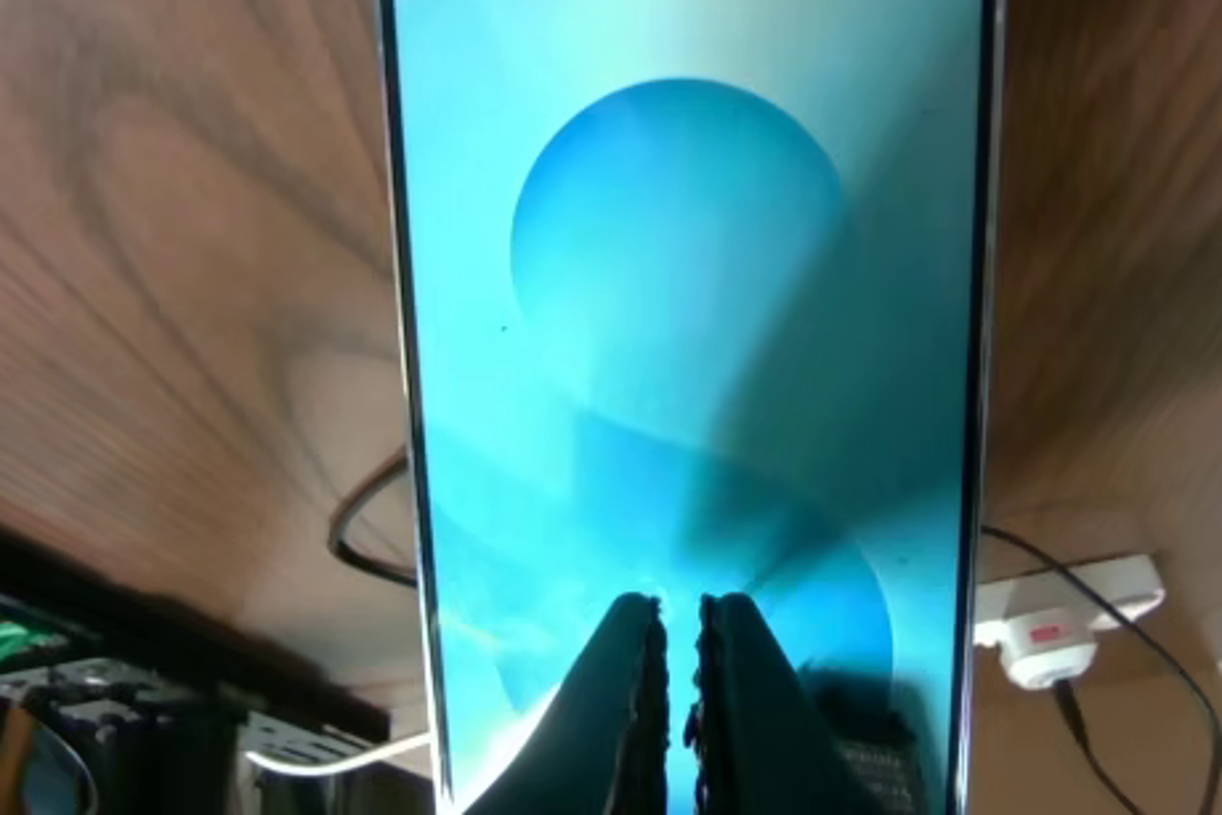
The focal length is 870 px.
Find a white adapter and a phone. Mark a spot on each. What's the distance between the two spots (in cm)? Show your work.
White adapter: pixel (1037, 617), depth ≈ 52.2 cm
Phone: pixel (689, 33), depth ≈ 9.4 cm
Difference across the image ≈ 29.7 cm
Depth difference = 52.2 − 9.4 = 42.8 cm
Total distance = √(difference across the image² + depth difference²) = √(29.7² + 42.8²) = 52.1 cm
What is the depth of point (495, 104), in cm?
9.7
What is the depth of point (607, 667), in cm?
7.6
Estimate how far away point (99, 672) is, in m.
0.395
